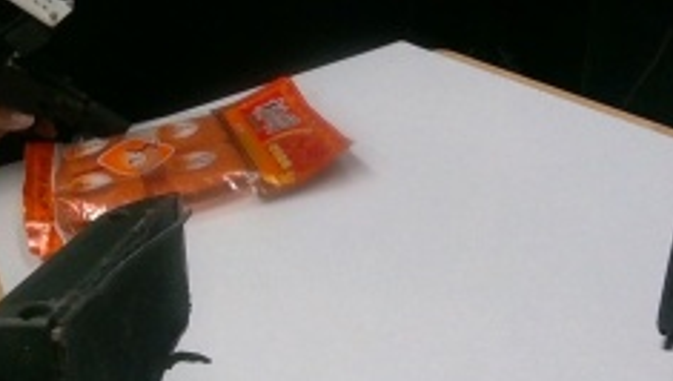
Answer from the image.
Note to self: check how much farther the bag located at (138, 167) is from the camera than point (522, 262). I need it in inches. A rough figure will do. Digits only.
5
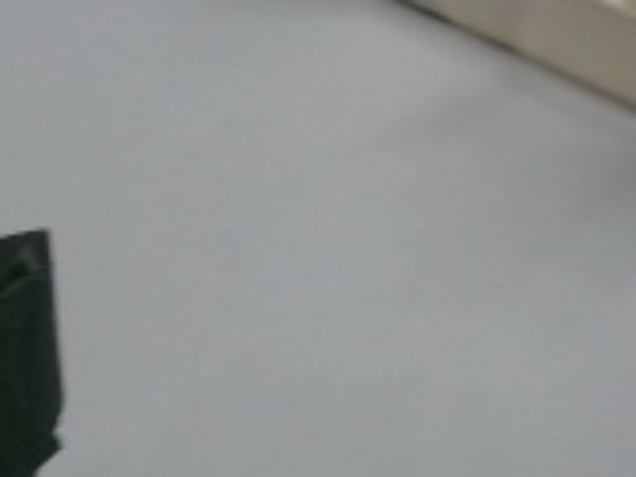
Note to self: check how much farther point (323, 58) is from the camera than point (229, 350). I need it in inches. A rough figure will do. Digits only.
7
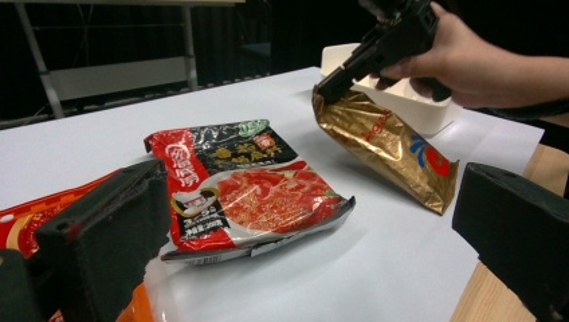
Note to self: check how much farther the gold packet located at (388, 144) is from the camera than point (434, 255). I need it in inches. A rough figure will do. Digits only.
3
